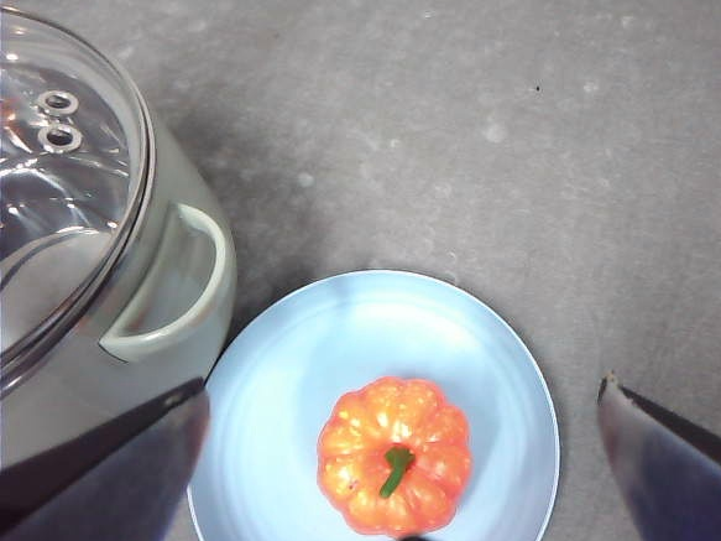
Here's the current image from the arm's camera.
Looking at the blue plate at x=353, y=329, you'd find the gripper off to the right in this shot.
Measured against the blue plate at x=353, y=329, the lid at x=72, y=139 falls to the left in the image.
Left/right direction to push the lid at x=72, y=139 to the orange pumpkin at x=393, y=453: right.
Toward the blue plate at x=353, y=329, the lid at x=72, y=139 must move in the image in this vertical direction: down.
The answer for where the blue plate at x=353, y=329 is vertically in the image relative to the orange pumpkin at x=393, y=453 is up.
